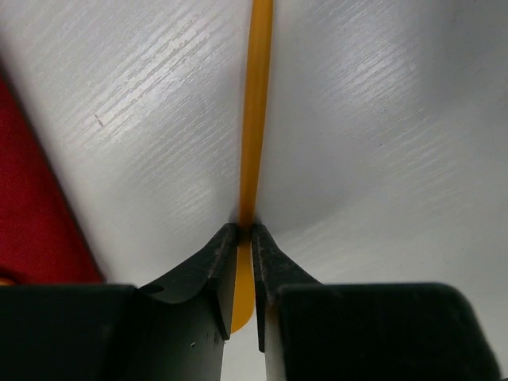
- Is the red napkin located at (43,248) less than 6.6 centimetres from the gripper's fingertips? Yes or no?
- no
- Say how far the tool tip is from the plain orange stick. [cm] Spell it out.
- nine centimetres
